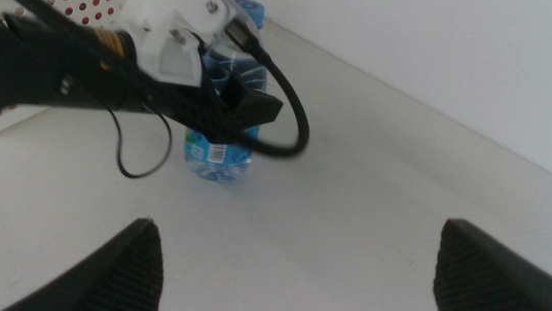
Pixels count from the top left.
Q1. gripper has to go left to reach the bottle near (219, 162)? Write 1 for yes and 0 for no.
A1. 1

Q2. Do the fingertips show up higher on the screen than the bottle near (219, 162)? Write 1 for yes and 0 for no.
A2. 0

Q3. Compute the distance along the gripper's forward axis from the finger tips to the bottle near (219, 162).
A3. 0.280 metres

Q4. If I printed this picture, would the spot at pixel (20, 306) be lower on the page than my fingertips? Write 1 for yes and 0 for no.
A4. 1

